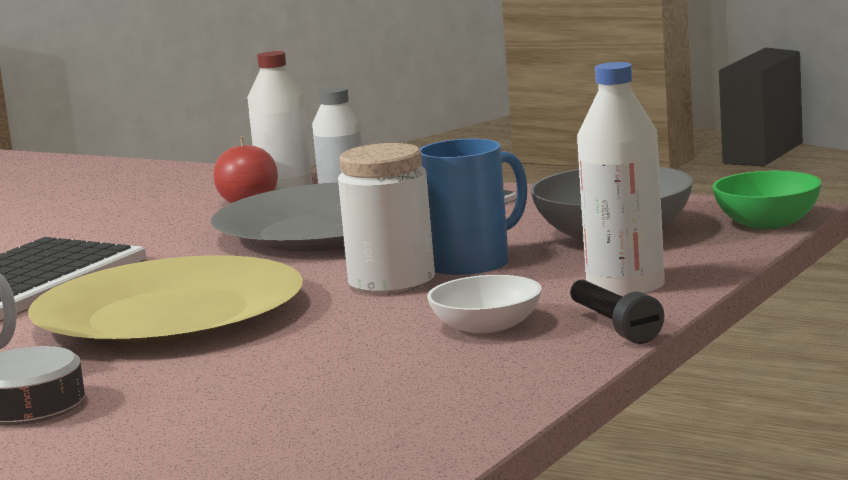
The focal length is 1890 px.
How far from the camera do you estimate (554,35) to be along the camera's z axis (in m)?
4.616

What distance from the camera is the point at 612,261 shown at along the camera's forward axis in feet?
5.148

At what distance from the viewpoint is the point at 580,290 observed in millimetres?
1516

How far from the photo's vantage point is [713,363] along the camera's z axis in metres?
3.226

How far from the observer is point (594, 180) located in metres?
1.558

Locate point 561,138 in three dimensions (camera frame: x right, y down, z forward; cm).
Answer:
(34.1, -25.2, 468.4)

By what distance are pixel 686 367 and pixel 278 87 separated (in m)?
1.409

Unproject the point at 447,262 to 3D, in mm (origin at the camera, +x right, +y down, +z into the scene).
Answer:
(21, 20, 1673)

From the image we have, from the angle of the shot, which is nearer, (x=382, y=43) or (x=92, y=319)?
(x=92, y=319)

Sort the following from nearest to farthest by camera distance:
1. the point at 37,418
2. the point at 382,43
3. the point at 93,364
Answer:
the point at 37,418 < the point at 93,364 < the point at 382,43

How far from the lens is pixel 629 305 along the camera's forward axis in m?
1.438

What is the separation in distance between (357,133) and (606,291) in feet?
1.803

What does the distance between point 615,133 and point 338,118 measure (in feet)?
1.608

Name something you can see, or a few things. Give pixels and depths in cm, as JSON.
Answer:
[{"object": "bottle", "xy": [280, 120], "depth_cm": 200.3}]

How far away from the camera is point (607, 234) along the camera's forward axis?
156.4 cm

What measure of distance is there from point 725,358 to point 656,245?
1.712 metres

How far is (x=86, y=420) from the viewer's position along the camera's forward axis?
138.9 cm

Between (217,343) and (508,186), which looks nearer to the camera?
(217,343)
